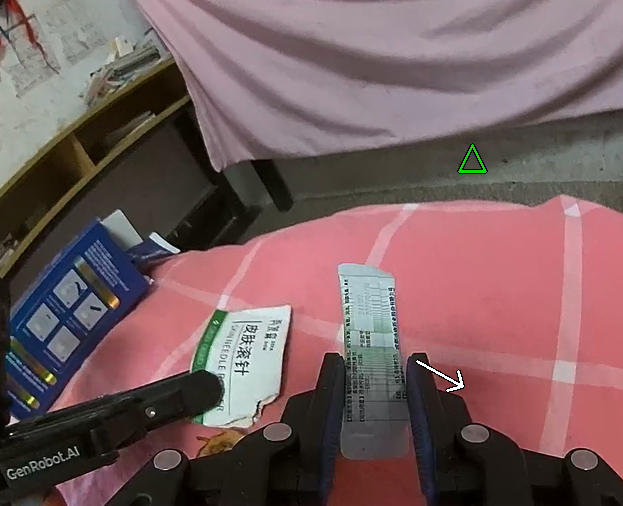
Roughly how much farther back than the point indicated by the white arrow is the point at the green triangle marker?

around 804 millimetres

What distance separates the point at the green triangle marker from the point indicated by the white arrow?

around 951 millimetres

